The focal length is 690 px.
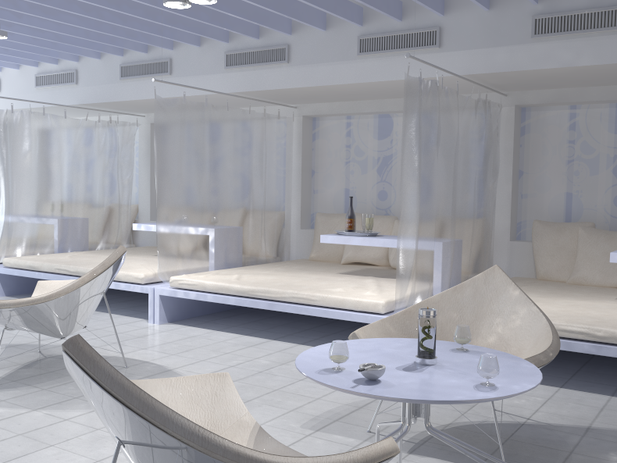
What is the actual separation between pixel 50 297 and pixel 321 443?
180 cm

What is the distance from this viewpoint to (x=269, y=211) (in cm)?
694

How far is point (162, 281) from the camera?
6.00 meters

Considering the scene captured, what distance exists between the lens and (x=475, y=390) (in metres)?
2.06

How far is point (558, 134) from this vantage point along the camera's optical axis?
6004 mm

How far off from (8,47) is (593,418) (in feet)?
20.3

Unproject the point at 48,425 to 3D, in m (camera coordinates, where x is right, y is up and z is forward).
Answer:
(-1.22, -0.90, 3.23)

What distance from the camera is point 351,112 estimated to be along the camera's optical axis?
6875mm

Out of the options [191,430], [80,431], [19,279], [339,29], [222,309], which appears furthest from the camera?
[19,279]

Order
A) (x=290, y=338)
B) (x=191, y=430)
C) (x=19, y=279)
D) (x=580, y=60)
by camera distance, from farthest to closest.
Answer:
(x=19, y=279) > (x=290, y=338) > (x=580, y=60) > (x=191, y=430)

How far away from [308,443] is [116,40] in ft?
16.0

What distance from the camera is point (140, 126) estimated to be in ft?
27.8

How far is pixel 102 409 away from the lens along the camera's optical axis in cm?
171

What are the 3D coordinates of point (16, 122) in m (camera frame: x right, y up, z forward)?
(-2.94, 1.09, 6.98)

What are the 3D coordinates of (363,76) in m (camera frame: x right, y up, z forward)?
(0.45, 1.27, 5.66)

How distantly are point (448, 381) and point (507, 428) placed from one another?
4.43ft

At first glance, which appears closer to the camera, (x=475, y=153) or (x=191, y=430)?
(x=191, y=430)

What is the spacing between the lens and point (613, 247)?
5469 millimetres

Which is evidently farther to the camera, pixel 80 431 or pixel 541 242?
pixel 541 242

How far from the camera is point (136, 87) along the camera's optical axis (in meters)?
7.08

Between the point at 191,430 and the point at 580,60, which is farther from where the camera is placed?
the point at 580,60

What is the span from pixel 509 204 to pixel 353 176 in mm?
1706

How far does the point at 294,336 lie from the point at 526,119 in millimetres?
2862
